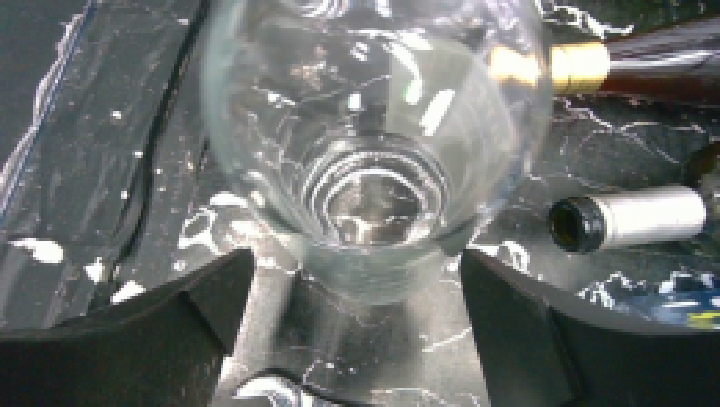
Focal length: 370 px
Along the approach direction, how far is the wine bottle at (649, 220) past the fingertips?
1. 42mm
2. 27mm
2
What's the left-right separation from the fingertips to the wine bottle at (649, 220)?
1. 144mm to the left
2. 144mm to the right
2
